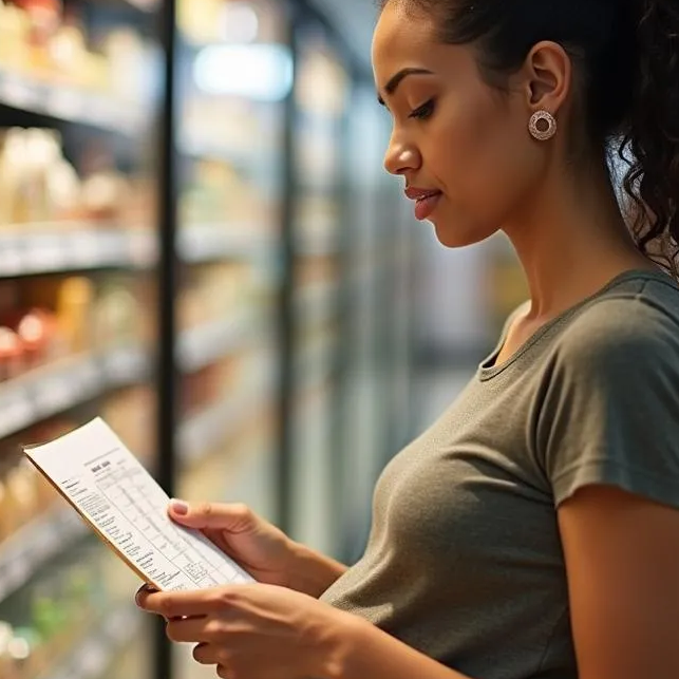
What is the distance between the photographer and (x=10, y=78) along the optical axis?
2.32 metres

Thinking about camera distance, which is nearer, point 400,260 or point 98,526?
point 98,526

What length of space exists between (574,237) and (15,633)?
70.8 inches

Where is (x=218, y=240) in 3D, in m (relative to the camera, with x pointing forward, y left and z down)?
(4.02, 0.37, -0.30)

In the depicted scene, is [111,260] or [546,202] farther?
[111,260]

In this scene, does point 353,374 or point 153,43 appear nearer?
point 153,43

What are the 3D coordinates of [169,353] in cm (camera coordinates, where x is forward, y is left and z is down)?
(283, 36, 3)

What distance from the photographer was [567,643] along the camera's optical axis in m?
1.24

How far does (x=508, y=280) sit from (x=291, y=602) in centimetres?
1682

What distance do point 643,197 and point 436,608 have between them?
468 mm

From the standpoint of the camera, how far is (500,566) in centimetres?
123

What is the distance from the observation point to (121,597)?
10.5 feet

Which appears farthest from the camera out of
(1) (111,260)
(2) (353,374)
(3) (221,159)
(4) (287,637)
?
(2) (353,374)

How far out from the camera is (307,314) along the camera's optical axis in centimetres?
588

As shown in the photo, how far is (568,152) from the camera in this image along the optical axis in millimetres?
1324

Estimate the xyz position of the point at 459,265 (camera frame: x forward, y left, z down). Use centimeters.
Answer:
(1791, -163, -100)

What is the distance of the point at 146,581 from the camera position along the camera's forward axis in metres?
1.36

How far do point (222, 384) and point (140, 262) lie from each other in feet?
5.55

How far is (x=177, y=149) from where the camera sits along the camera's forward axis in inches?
113

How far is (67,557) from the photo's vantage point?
3.10 m

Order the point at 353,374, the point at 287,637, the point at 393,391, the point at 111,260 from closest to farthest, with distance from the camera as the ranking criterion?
the point at 287,637 → the point at 111,260 → the point at 353,374 → the point at 393,391

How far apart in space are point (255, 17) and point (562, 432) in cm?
364

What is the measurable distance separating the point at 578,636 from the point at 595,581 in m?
0.06
